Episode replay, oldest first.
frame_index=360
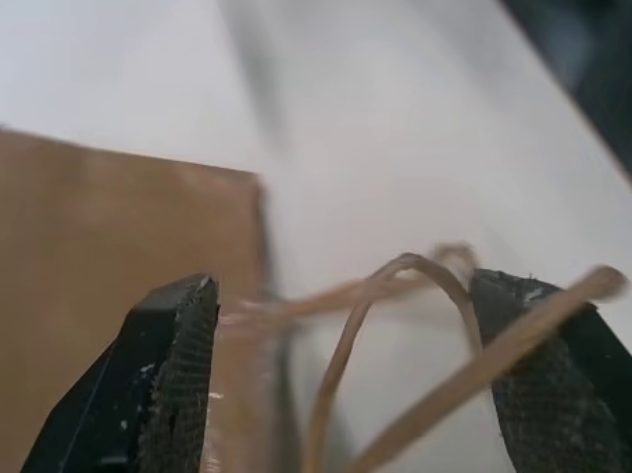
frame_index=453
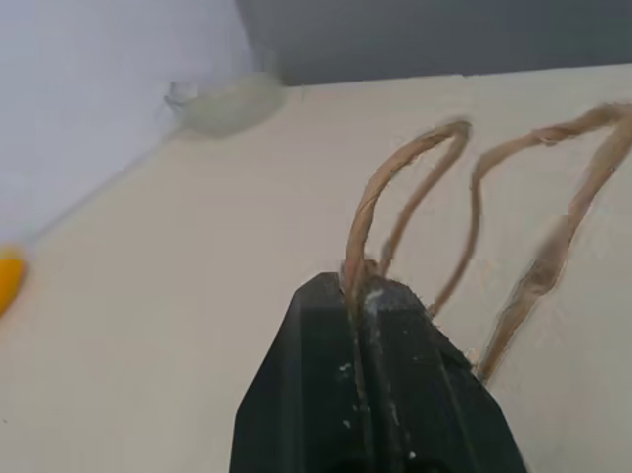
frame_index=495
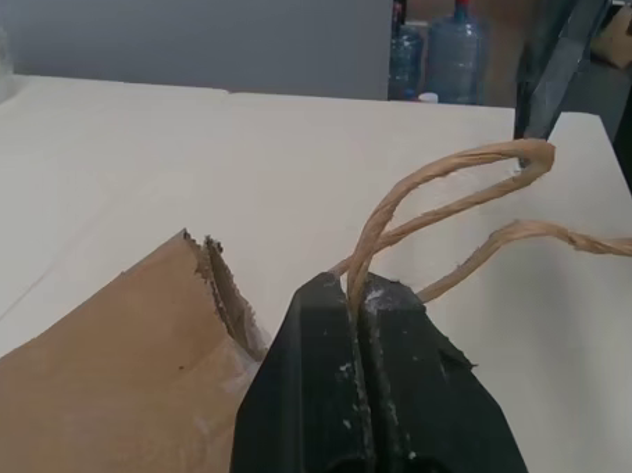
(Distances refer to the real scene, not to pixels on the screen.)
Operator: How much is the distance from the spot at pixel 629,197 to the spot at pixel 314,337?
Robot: About 41.3 centimetres apart.
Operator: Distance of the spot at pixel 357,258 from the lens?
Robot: Estimated at 10.2 centimetres.
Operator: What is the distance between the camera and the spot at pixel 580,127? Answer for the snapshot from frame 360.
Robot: Maybe 15.3 centimetres.
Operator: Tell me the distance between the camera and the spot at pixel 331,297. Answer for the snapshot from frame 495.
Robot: Maybe 8.3 centimetres.
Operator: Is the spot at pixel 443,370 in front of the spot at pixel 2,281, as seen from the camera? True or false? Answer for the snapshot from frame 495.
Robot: True.
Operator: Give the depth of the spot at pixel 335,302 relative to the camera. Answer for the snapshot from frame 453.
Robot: Roughly 8.0 centimetres from the viewpoint.
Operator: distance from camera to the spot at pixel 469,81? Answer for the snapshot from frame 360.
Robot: Around 17.9 centimetres.
